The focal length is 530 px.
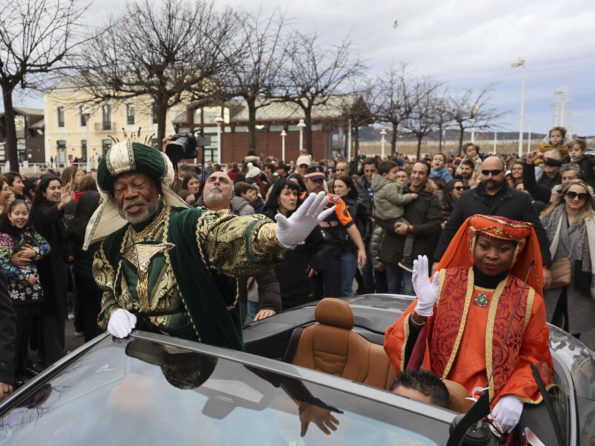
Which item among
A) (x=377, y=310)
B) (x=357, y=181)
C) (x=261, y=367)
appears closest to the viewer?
(x=261, y=367)

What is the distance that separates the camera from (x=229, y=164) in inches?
646

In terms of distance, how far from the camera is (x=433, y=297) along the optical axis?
2.67 m

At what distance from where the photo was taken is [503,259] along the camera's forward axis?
278 centimetres

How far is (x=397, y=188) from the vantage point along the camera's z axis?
598cm

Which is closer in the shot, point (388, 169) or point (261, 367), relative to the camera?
point (261, 367)

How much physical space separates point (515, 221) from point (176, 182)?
3730 millimetres

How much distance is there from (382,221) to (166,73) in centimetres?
1046

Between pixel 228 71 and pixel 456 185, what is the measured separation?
10121mm

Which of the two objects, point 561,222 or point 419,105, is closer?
point 561,222

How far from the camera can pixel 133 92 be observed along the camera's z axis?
1488 centimetres

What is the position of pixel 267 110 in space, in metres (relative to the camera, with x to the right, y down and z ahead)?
(-2.22, -8.40, 39.49)

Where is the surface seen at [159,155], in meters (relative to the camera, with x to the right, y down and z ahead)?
(-0.69, -0.34, 2.62)

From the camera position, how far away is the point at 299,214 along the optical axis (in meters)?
1.87

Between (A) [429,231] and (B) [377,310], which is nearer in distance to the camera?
(B) [377,310]

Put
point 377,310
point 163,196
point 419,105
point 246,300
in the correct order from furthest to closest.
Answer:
point 419,105, point 246,300, point 377,310, point 163,196

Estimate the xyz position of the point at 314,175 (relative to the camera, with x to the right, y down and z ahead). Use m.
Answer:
(0.19, -0.54, 5.93)

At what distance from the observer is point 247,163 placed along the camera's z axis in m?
10.9

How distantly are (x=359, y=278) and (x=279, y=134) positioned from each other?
33.9 metres

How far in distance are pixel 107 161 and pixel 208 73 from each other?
12436 millimetres

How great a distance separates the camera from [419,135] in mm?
26546

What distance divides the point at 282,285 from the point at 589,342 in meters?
3.38

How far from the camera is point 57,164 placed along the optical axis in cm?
3710
